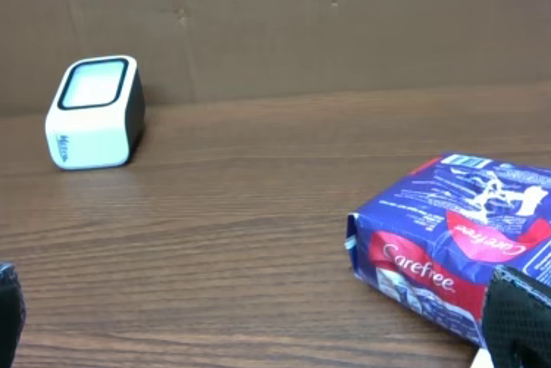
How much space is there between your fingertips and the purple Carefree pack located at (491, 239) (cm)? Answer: 21.5 centimeters
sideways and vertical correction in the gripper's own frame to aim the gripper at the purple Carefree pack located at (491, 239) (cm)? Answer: right: 13.2 centimeters, then down: 9.9 centimeters
